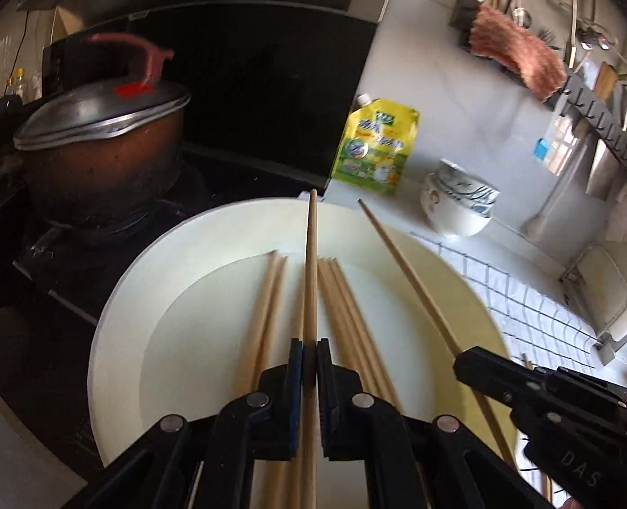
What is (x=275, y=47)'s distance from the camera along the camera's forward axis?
33.3cm

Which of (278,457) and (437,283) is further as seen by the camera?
(437,283)

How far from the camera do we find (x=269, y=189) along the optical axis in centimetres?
40.9

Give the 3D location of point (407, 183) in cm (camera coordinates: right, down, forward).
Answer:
(17.9, -13.7, 49.3)

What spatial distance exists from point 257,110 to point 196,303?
1.126 feet

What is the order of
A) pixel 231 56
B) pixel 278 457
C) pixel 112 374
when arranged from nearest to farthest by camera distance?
pixel 278 457 → pixel 112 374 → pixel 231 56

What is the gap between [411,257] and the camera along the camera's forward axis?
0.251 meters

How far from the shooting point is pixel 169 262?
0.591 feet

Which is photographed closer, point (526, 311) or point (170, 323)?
point (170, 323)

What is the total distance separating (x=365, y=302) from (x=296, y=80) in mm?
342

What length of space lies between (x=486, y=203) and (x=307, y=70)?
1.116ft

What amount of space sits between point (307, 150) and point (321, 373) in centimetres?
40.8

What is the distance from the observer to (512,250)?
52.0 centimetres

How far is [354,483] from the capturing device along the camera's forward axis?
0.129m

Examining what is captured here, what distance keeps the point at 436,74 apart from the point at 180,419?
546mm

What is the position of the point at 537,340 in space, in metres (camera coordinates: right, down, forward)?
(0.359, 0.127, 0.314)

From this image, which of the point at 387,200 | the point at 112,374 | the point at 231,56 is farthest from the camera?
the point at 387,200

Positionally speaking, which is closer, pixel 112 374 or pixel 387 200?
pixel 112 374

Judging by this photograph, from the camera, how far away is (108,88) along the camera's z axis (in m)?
0.154

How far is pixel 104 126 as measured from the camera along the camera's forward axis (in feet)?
0.449

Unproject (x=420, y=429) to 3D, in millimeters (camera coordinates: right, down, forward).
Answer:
(33, 51, 66)

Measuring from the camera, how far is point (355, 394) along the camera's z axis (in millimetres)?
78

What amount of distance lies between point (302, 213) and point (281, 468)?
0.669 ft
